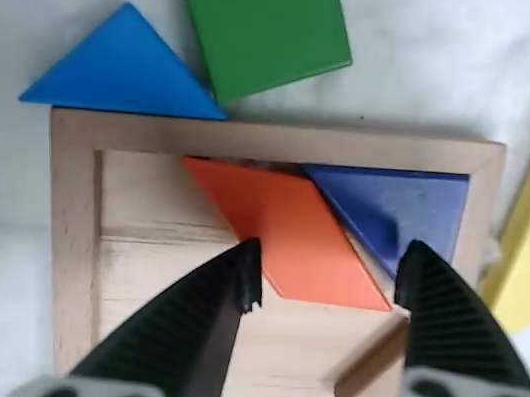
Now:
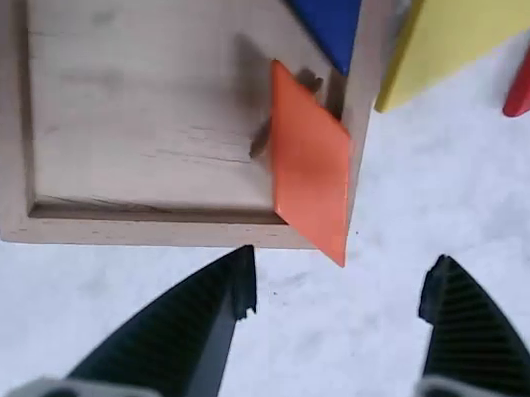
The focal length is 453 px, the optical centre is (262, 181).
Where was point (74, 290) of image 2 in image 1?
out of view
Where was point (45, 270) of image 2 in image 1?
out of view
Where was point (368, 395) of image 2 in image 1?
out of view
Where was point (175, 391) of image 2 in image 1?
on the gripper
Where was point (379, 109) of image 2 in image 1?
hidden
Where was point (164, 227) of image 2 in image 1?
out of view
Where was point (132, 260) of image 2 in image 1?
out of view
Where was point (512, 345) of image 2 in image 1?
on the gripper
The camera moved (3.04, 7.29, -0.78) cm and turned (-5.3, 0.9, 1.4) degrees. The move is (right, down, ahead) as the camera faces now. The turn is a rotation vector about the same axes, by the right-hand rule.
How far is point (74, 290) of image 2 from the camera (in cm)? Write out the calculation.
In image 1: out of view, so can't triangulate
Estimated depth ~ 17.4 cm
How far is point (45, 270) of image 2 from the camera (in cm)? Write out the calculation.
In image 1: out of view, so can't triangulate
Estimated depth ~ 16.9 cm
